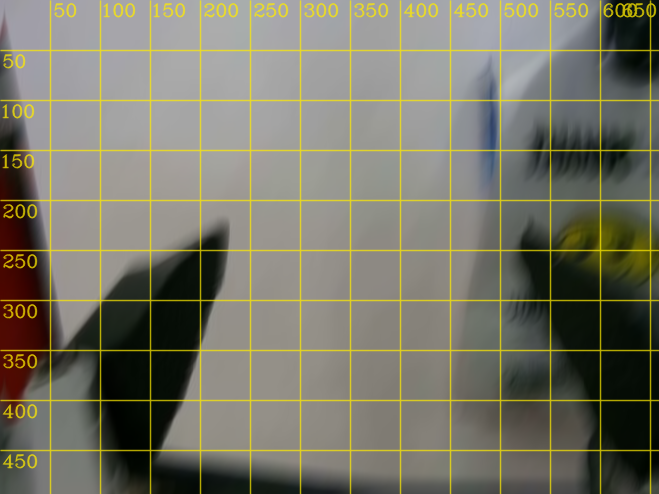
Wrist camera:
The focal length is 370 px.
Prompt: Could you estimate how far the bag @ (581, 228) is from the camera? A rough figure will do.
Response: 0.42 metres.

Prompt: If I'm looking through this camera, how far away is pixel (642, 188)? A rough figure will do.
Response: 0.40 metres.

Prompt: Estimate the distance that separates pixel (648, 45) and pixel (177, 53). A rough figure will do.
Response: 0.53 metres.

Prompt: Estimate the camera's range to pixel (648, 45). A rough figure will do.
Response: 0.36 metres.

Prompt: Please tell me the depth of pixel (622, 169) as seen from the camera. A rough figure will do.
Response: 0.40 metres.

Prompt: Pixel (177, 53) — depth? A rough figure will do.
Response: 0.48 metres.

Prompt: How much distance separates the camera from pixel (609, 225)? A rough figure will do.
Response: 0.41 metres.

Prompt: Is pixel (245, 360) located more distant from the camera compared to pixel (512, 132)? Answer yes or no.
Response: Yes.

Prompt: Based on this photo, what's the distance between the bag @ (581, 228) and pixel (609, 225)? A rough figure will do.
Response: 0.03 metres.

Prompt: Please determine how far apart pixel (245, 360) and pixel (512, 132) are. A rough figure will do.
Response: 0.42 metres.

